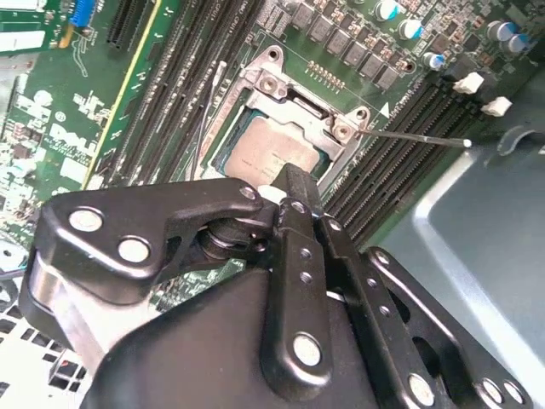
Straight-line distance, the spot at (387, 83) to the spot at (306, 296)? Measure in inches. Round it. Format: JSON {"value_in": 5}
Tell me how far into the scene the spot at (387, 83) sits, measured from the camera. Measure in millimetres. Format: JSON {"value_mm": 171}
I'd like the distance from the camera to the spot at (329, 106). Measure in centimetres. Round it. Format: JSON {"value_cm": 18}
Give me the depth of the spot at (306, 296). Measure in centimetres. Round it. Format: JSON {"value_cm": 8}
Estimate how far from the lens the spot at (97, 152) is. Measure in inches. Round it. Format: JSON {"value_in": 6}
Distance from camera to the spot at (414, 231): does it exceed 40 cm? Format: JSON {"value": false}
